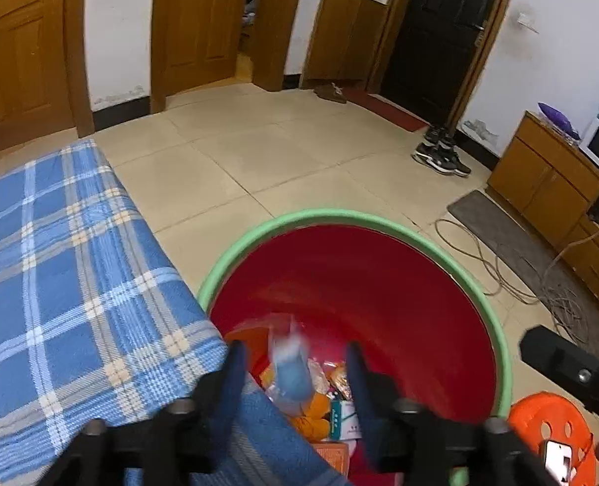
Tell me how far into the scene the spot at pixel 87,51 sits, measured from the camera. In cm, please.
100.5 cm
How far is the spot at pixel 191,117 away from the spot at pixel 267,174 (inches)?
27.7 in
